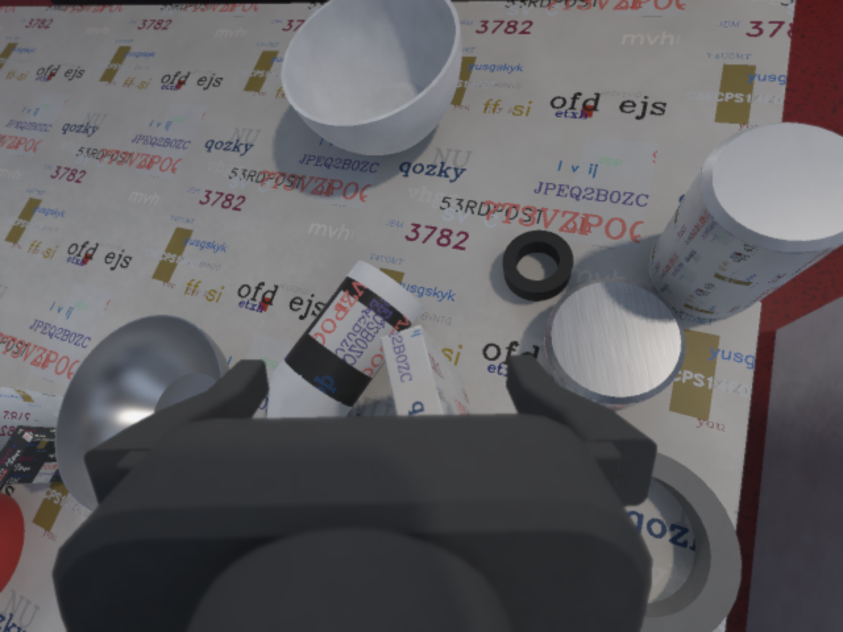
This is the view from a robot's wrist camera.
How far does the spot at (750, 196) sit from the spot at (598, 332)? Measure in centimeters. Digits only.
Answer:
11
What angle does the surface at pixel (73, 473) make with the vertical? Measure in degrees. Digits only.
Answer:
12
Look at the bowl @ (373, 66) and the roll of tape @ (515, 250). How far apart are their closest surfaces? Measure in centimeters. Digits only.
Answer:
12
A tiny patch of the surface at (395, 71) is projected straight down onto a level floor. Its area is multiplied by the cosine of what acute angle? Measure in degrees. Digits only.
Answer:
47
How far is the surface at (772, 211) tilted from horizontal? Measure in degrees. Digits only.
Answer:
0
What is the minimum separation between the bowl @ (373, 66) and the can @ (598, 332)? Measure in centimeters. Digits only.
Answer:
18
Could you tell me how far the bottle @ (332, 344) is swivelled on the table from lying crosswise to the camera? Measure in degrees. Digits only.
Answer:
54
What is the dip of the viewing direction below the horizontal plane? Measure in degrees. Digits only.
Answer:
67
